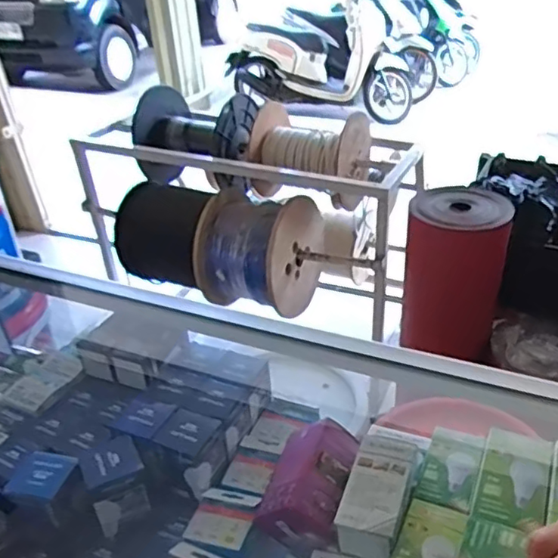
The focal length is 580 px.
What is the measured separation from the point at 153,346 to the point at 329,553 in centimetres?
31.0

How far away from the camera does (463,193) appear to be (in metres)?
1.483

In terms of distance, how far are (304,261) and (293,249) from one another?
0.360 ft

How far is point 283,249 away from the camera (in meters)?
1.621

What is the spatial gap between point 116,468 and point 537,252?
4.469 feet

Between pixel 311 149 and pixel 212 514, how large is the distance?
134.5 cm

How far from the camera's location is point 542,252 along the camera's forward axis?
155.5 centimetres

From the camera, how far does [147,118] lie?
6.157 ft

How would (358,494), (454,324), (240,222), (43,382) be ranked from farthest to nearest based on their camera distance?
(240,222), (454,324), (43,382), (358,494)

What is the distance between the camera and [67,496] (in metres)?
0.570

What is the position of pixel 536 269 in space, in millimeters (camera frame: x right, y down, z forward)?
(716, -28, 1569)

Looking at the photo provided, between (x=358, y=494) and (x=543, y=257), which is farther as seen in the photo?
(x=543, y=257)

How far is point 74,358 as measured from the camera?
0.696 meters

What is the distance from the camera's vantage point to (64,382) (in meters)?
0.685

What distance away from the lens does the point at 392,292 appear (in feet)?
5.886

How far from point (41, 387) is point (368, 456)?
14.85 inches

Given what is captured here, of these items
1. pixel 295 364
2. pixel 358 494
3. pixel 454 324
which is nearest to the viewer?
pixel 358 494

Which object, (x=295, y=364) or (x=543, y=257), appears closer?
(x=295, y=364)

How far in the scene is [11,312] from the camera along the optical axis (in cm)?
134.5

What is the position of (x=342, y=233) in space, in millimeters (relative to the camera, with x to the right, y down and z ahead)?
(252, -178, 2314)

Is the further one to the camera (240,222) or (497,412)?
(240,222)

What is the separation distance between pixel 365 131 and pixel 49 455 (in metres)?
1.389

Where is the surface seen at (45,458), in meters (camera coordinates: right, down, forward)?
(-0.229, 0.178, 0.585)
